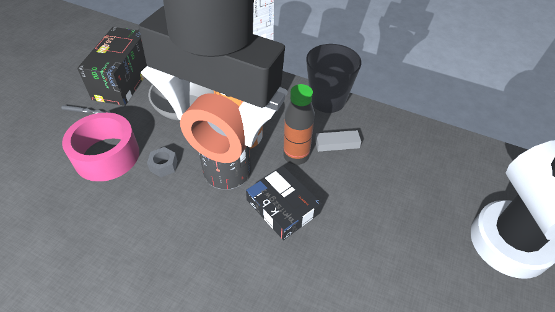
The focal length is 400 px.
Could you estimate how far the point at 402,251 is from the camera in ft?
1.787

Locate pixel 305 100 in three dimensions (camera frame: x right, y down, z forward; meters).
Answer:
(0.037, -0.074, 0.541)

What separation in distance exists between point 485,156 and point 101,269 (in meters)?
0.598

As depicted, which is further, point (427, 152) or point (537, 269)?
point (427, 152)

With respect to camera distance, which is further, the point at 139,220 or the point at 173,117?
the point at 173,117

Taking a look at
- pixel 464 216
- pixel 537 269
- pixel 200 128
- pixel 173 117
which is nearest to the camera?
pixel 200 128

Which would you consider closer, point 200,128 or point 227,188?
point 200,128

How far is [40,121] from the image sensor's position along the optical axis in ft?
2.256

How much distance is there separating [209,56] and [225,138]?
0.329 feet

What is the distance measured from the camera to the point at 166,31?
0.237 metres

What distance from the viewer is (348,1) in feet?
8.406

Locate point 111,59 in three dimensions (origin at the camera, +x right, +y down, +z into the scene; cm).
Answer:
(-28.1, -16.3, 68.1)

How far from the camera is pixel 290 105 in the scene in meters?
0.561

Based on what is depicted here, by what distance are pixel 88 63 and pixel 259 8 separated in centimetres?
30.6

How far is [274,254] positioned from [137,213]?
0.669ft

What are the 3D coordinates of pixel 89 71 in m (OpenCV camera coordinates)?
(-0.311, -0.140, 0.666)

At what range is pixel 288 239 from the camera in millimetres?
552

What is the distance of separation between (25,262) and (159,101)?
1.040 ft

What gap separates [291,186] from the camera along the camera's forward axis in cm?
57.6

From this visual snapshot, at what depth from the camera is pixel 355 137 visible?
0.654 metres

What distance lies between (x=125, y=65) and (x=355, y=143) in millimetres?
411

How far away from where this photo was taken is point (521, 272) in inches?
19.97

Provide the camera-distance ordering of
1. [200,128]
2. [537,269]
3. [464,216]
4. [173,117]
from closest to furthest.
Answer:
1. [200,128]
2. [537,269]
3. [464,216]
4. [173,117]
